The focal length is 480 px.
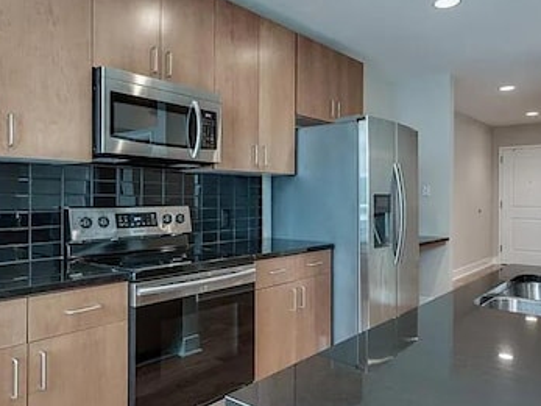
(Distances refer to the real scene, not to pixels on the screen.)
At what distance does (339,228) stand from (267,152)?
0.69 meters

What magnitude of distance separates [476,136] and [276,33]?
203 inches

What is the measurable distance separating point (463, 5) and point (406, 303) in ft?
6.69

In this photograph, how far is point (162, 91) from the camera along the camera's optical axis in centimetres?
229

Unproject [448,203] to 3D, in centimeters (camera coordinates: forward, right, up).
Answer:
(464, 172, -1)

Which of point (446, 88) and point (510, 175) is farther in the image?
point (510, 175)

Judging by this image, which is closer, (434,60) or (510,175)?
(434,60)

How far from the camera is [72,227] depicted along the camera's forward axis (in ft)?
7.37

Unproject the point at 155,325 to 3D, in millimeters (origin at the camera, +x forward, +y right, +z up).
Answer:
(2041, -498, -527)

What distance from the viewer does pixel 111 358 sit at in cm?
189

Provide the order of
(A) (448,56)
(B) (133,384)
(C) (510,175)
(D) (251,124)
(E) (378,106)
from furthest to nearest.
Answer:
(C) (510,175) → (E) (378,106) → (A) (448,56) → (D) (251,124) → (B) (133,384)

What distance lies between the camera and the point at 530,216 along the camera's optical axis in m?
7.56

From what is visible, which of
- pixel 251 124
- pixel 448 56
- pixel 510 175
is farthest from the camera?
pixel 510 175

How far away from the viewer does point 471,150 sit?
7.08 m

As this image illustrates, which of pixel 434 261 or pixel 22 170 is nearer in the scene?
pixel 22 170

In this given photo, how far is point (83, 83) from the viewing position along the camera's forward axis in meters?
2.03

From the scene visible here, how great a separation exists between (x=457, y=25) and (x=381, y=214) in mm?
1379

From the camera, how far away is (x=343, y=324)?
3.18 m

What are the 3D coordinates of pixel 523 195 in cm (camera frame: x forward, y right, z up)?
(765, 401, 11)

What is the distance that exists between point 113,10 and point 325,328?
7.37ft

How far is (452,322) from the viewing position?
4.20 feet

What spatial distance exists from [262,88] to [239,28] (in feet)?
1.26

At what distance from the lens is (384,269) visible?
324 cm
